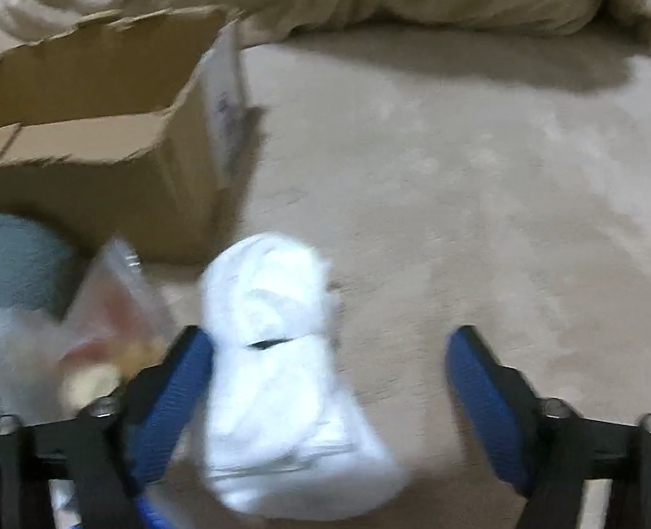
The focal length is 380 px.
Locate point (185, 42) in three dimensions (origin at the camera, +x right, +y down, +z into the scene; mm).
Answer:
(-80, -123, 179)

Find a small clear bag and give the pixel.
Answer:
(117, 318)

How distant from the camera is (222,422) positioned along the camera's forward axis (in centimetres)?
10.0

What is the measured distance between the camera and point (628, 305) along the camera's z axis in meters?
0.137

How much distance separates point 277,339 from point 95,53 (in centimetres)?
21.0

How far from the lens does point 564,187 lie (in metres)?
0.178

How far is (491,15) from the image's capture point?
278 millimetres

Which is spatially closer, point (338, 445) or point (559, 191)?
point (338, 445)

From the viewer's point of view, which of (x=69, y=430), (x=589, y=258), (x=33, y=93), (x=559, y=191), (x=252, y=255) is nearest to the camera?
(x=69, y=430)

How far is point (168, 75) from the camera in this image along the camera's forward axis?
19.6 cm

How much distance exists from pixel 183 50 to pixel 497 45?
10.49 inches

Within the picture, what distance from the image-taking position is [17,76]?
7.31 inches

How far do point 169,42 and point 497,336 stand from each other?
0.221 meters

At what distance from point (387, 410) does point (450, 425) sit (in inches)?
0.89

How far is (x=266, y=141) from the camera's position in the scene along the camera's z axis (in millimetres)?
203

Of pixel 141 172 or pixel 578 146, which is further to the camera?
pixel 578 146

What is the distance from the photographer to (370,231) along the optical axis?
166 mm

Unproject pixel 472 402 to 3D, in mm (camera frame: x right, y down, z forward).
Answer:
(40, 39, 96)
